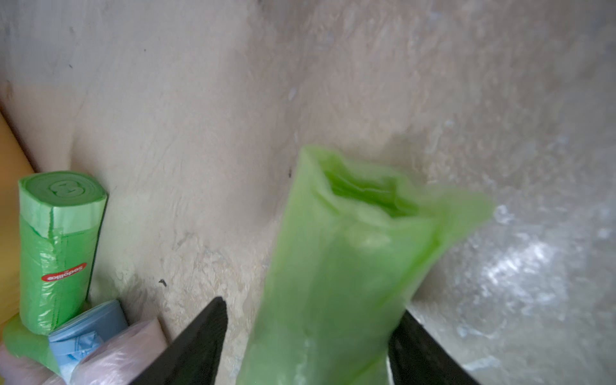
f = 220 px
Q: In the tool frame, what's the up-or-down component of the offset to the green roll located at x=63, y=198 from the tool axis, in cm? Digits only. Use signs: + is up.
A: +1.1
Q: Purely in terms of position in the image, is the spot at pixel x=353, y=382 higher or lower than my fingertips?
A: lower
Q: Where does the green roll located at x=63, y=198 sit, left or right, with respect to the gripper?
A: left
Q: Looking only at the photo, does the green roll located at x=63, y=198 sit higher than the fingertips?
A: yes
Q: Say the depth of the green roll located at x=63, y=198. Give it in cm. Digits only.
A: 16.2
